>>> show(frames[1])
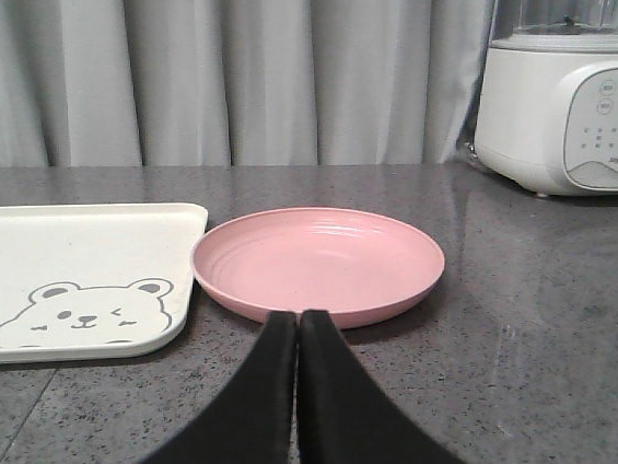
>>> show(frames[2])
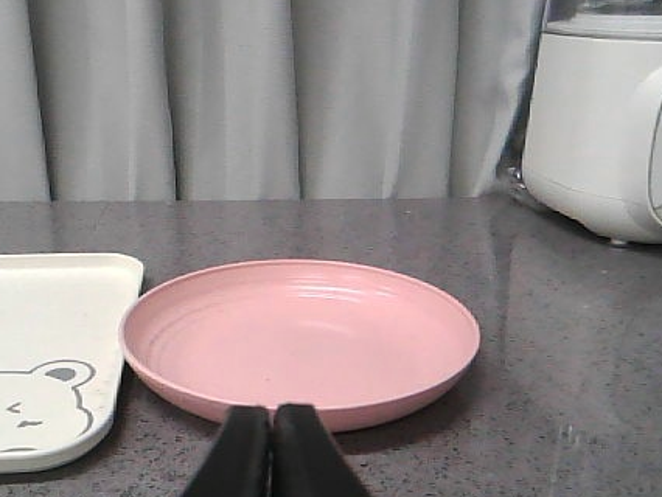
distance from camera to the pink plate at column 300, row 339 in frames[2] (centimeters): 46.0
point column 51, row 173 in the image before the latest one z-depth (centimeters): 75.0
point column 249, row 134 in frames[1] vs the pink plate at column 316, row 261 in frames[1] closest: pink plate at column 316, row 261 in frames[1]
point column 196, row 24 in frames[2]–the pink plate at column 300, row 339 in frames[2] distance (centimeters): 41.8
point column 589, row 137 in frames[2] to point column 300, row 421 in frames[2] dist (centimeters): 59.3
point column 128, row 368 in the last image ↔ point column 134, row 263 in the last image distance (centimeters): 14.4
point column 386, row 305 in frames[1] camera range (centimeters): 35.1
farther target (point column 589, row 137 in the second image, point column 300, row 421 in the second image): point column 589, row 137 in the second image
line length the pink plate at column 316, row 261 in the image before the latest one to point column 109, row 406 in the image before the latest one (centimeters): 21.2
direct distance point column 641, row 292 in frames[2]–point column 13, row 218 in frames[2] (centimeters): 54.2
